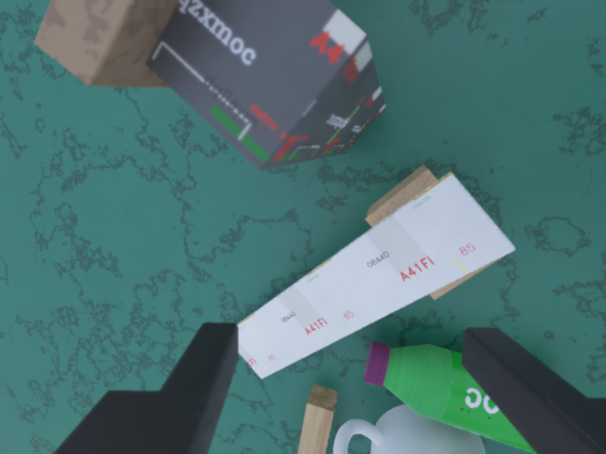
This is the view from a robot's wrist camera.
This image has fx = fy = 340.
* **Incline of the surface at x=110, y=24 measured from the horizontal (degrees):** 12
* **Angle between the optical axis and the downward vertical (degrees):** 20
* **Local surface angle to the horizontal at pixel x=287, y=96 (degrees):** 0
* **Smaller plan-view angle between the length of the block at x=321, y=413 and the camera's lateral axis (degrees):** 82
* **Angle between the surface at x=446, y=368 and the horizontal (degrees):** 60
